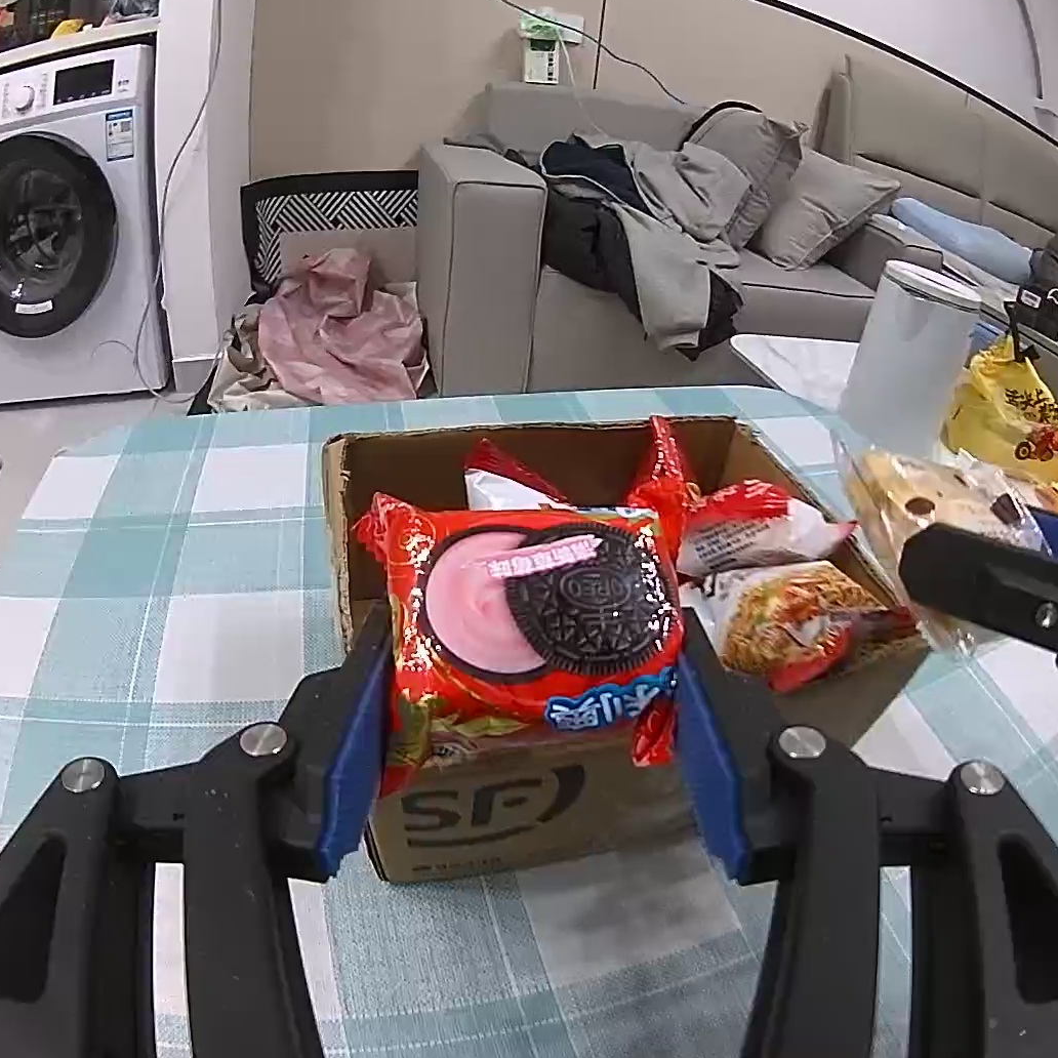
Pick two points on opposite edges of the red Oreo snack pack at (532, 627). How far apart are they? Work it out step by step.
True span ~ 5.0 cm
Opposite edges: (393, 642), (678, 613)
Span in pixels = sqrt((678 - 393)**2 + (642 - 613)**2) = 286 px
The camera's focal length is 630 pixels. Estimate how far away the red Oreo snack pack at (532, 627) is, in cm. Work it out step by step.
Distance = focal length * true span / span in pixels = 630 * 5.0 / 286 = 11.0 cm
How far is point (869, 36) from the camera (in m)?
2.007
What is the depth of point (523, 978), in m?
0.201
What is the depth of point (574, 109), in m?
1.841
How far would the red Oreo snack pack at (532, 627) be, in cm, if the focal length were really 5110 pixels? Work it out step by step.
Distance = focal length * true span / span in pixels = 5110 * 5.0 / 286 = 89.3 cm
